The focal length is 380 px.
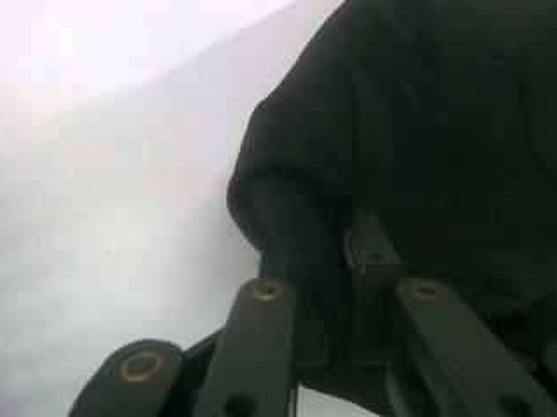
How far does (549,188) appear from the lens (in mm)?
178

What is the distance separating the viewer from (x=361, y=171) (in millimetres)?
155

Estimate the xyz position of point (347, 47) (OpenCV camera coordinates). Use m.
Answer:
(0.030, -0.069, 0.162)

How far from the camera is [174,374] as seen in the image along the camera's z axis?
0.056 metres

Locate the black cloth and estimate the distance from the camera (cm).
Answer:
(477, 138), 17.4 cm

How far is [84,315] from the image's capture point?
0.497 ft

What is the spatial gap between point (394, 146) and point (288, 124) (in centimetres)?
6.0

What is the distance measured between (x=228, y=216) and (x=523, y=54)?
0.161 m

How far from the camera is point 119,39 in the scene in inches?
6.05

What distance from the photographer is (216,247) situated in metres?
0.161

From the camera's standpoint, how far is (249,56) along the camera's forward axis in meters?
0.164

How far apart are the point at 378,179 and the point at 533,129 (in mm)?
85

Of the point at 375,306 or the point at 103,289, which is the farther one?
the point at 103,289

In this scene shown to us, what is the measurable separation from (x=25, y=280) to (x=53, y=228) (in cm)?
2.2

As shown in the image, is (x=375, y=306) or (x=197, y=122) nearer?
(x=375, y=306)

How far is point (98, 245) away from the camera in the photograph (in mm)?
152

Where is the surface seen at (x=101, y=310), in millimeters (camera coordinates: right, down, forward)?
(-71, 41, 153)

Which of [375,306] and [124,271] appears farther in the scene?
[124,271]
